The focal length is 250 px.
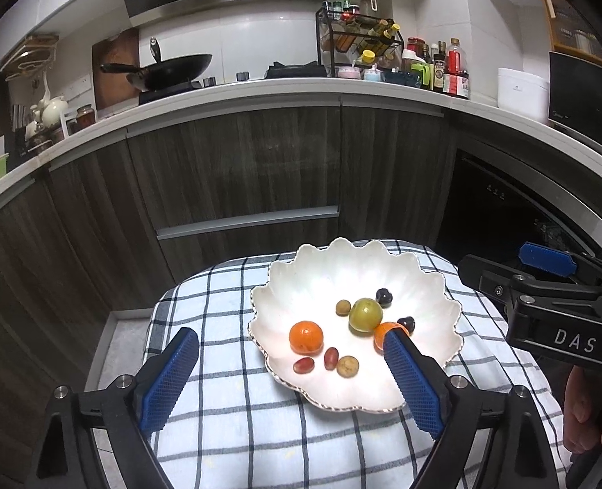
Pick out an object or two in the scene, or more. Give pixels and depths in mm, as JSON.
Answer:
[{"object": "checked cloth", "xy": [233, 433], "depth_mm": 219}, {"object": "white scalloped plate", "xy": [425, 278], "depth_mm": 353}, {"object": "green plum", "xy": [365, 315], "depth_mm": 312}]

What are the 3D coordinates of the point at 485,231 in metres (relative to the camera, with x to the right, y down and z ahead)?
(0.556, -0.049, 0.611)

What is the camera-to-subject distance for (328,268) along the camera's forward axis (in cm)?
40.8

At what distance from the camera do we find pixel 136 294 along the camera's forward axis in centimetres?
80.9

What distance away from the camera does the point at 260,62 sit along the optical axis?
0.913 metres

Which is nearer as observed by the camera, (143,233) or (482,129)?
(482,129)

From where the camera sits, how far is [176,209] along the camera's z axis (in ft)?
2.206

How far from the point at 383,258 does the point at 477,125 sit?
56.0 centimetres

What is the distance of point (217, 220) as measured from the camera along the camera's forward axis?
72.4 cm

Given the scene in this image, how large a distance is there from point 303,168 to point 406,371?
2.146ft

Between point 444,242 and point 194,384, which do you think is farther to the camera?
point 444,242

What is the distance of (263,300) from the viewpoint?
0.329 metres

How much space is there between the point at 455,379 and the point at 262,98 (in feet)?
2.147

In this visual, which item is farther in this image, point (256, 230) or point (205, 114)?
point (256, 230)

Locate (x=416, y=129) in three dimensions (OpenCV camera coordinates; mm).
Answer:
(355, -356, 660)

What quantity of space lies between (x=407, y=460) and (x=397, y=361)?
0.220 metres

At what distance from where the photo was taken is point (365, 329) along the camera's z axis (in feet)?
1.028

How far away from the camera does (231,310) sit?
0.378 meters
